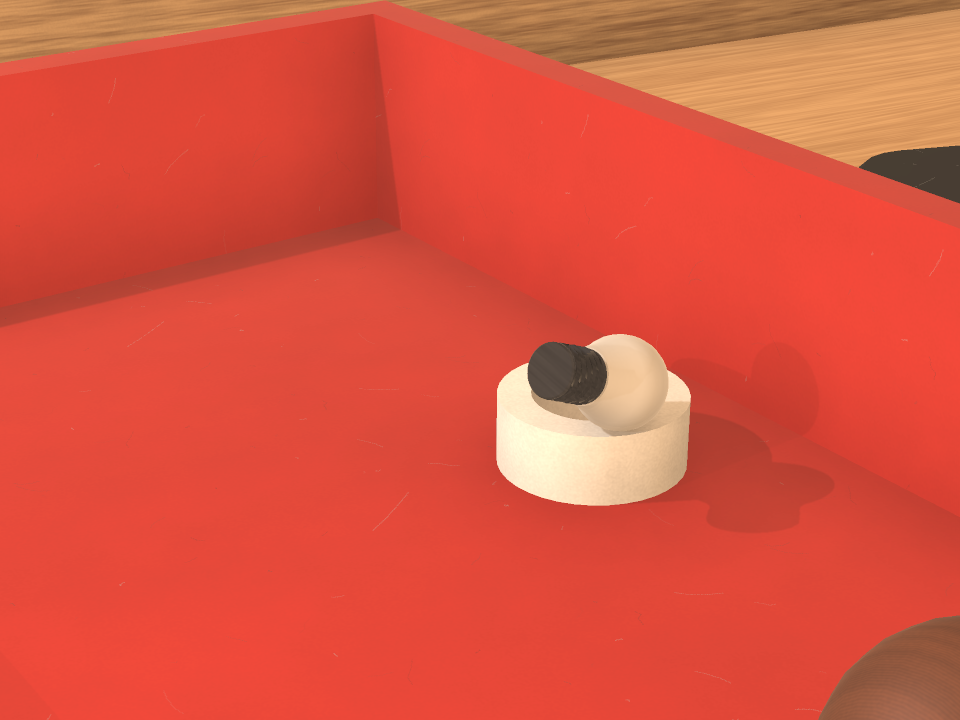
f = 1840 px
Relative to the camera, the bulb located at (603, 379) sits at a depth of 43.1 cm.
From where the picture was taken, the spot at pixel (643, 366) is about 43.8 cm away.
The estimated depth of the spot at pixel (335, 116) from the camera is 61.8 cm.
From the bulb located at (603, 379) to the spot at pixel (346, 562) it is 7.4 cm.
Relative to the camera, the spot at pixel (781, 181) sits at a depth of 47.4 cm.
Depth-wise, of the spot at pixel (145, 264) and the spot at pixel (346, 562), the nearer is the spot at pixel (346, 562).
